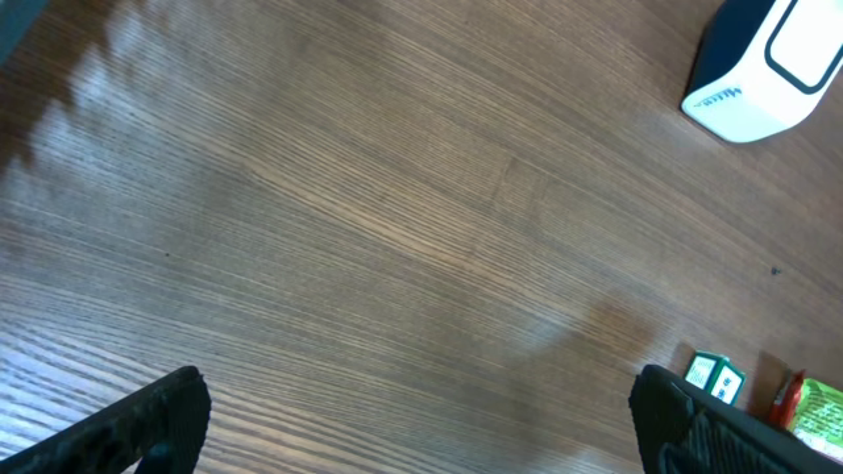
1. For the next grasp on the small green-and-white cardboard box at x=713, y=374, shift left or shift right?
I'm going with right.
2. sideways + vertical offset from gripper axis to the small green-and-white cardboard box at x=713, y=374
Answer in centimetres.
Move 24.3 centimetres to the right and 18.5 centimetres down.
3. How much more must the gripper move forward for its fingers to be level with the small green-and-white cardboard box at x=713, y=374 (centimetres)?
Looks like 19.7 centimetres.
